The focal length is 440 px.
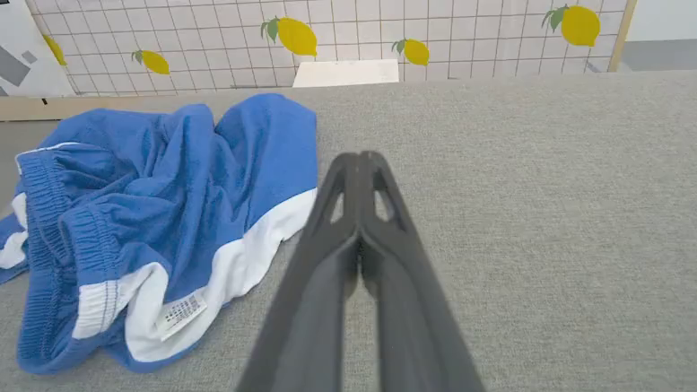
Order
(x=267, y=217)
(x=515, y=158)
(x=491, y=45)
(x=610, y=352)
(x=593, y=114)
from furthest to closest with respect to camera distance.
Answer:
(x=491, y=45)
(x=593, y=114)
(x=515, y=158)
(x=267, y=217)
(x=610, y=352)

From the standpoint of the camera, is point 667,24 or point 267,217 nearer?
point 267,217

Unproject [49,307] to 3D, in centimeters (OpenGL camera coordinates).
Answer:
(-17.0, -6.3, -25.5)

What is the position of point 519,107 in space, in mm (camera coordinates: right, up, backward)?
(152, 80, -391)

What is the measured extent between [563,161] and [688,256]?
0.098 metres

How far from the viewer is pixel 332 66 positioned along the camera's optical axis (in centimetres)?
94.5

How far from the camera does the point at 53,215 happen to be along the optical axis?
263 millimetres

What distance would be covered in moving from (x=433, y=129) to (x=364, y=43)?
612 mm

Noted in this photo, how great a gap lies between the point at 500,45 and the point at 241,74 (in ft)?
1.888

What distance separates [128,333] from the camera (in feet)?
0.784

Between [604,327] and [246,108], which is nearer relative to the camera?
[604,327]

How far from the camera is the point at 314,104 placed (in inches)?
16.85

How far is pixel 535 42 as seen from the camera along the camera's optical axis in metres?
0.895

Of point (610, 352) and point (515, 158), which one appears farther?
point (515, 158)

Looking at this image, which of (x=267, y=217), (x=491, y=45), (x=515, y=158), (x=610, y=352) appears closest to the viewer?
(x=610, y=352)

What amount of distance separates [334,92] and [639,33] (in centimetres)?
98.8

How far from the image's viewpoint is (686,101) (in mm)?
378

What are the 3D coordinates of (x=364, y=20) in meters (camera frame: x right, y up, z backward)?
(0.031, 0.366, -0.884)

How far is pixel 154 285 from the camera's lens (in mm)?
238

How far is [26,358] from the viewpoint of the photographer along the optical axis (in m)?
0.247

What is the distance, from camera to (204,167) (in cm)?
27.3

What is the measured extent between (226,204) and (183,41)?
800mm

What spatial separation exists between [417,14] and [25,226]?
2.560 ft
